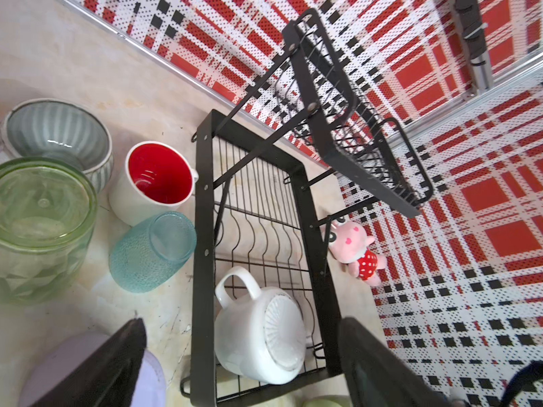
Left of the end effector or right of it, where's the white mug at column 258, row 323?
Right

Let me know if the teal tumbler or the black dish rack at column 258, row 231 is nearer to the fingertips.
The teal tumbler

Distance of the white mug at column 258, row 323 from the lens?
9.6 inches

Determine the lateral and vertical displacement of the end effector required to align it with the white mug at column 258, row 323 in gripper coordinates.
0.8 inches right, then 5.1 inches down

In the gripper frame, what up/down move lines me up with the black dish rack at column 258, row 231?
6.3 inches down

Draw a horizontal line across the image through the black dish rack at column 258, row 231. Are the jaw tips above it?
No

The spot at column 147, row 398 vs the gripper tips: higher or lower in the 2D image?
Lower

